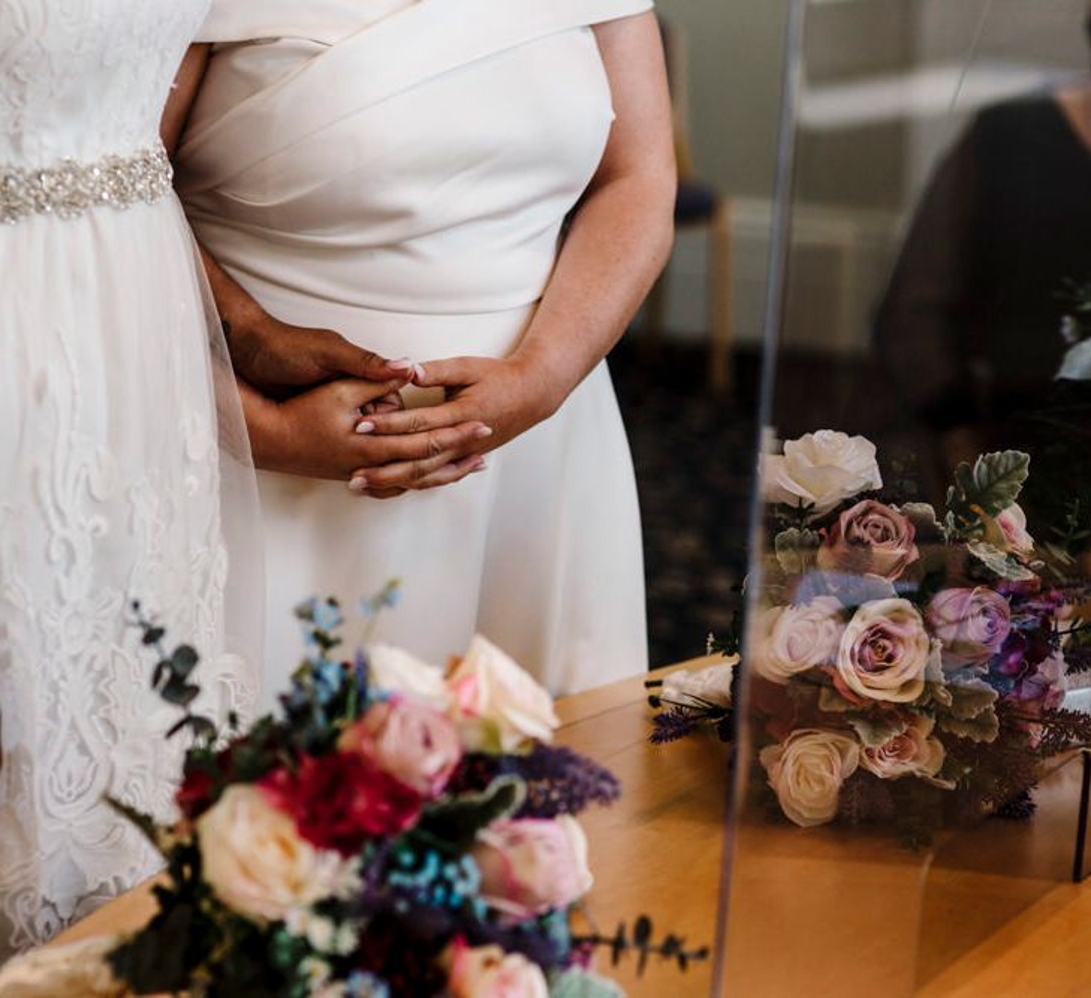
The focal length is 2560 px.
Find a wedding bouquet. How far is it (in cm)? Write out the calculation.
Pixel: (901, 645)
Opposite edges: (865, 439), (910, 840)
Apparent span = √((910 - 865)² + (840 - 439)²) = 404 px
Physical span ≈ 28.8 cm
Depth = focal length × physical span / apparent span = 2560 × 28.8 / 404 = 182.5 cm
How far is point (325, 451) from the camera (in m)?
2.254
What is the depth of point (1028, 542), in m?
1.921
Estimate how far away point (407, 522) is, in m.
2.383
